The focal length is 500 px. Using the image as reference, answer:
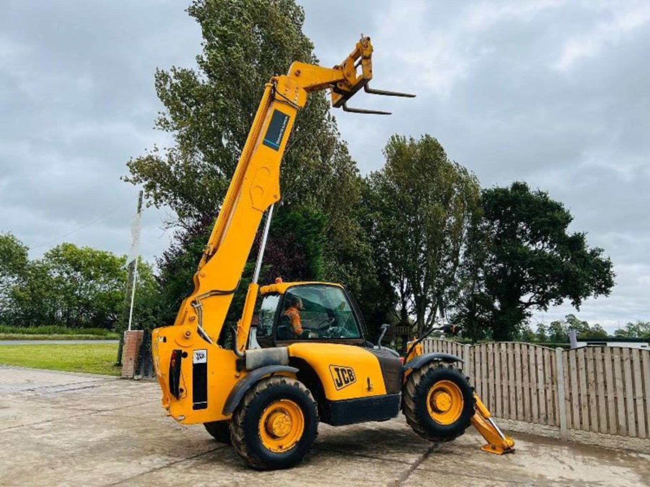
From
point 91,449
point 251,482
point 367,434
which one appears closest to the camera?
point 251,482

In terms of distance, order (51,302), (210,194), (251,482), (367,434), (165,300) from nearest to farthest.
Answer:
(251,482) → (367,434) → (165,300) → (210,194) → (51,302)

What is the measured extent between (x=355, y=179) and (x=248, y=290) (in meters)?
18.0

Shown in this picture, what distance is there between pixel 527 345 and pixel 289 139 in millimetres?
13154

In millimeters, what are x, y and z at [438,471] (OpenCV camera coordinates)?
(1160, 2323, 5090)

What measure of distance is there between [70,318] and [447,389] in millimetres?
67333

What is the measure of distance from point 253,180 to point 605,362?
5.26 m

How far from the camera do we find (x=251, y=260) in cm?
1441

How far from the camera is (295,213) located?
16.5 metres

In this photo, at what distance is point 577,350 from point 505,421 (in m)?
1.64

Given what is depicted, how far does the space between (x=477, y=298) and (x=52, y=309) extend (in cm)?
5264

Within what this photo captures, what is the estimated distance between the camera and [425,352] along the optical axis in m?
9.38

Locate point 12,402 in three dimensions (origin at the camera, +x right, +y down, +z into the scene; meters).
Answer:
(-5.83, 2.96, 9.32)

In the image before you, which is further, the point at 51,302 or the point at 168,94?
the point at 51,302

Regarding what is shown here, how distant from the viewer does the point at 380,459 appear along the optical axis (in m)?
5.57

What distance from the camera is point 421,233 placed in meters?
27.5

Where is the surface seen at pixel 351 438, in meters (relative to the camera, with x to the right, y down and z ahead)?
(0.36, 2.62, 6.70)

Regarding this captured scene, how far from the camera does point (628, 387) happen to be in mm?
6531

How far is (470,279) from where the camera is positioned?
28.8 meters

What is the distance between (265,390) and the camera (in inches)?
199

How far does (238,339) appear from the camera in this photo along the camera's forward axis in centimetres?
553

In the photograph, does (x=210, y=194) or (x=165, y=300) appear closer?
(x=165, y=300)

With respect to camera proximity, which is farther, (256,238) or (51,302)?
(51,302)
